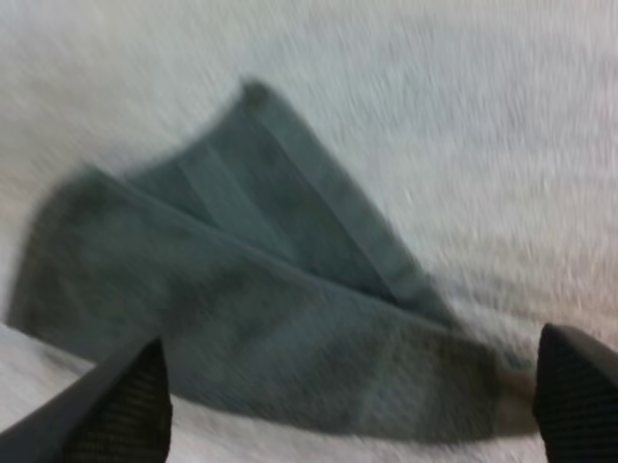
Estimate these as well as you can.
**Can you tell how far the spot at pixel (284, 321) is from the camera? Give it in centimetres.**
30.8 cm

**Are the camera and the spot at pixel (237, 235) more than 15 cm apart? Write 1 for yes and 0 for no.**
1

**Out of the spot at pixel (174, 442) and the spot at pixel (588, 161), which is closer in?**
the spot at pixel (588, 161)

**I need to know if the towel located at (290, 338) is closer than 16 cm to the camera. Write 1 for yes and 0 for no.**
0

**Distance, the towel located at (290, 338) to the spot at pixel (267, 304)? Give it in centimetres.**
2.2 cm

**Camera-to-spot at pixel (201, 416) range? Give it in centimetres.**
31.8 cm

